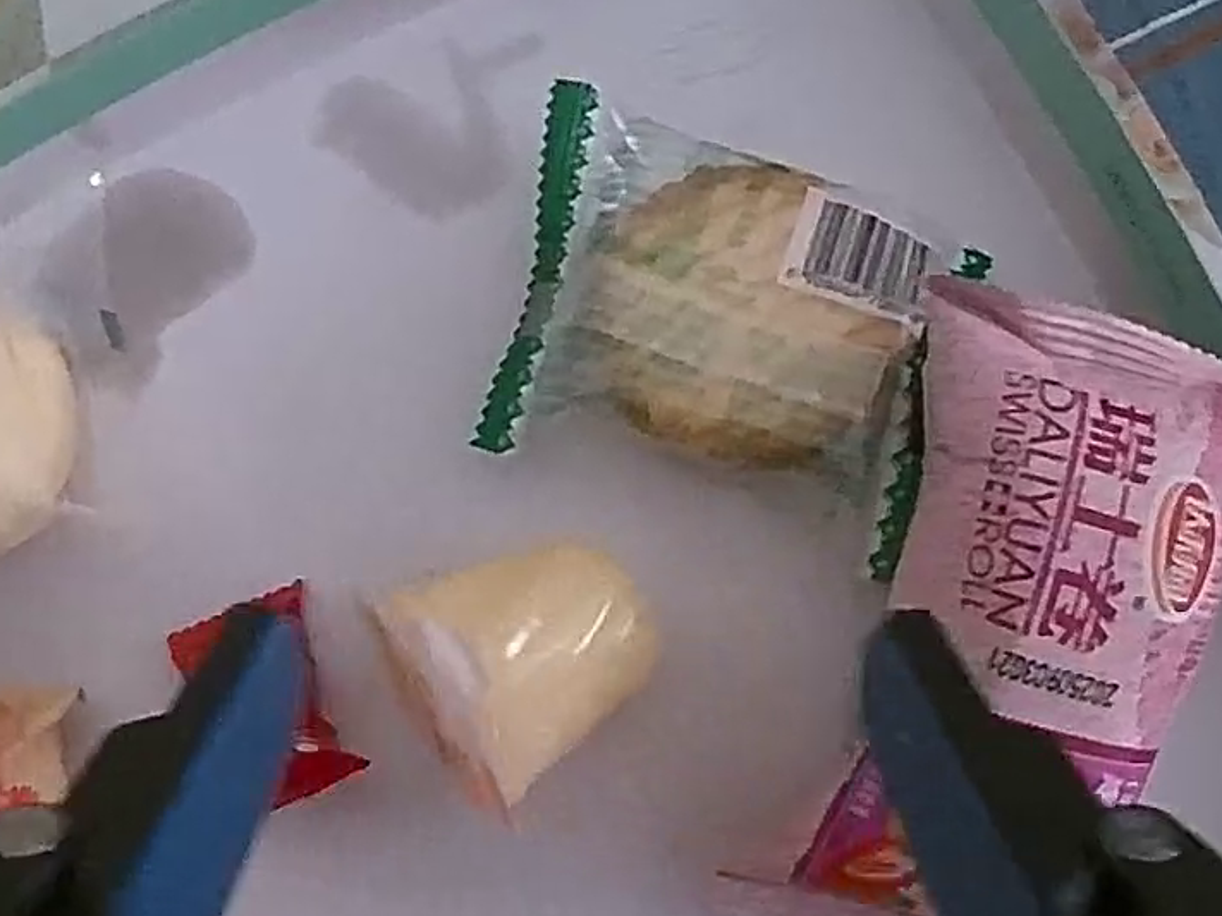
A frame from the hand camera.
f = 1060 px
> Hey, how wide's the pale jelly cup (mm)?
37
> Which is closer: the pale jelly cup, the green-edged cracker pack at (724,317)?
pale jelly cup
> What's the camera depth reading for the pink swiss roll pack at (1085,488) (mm)?
128
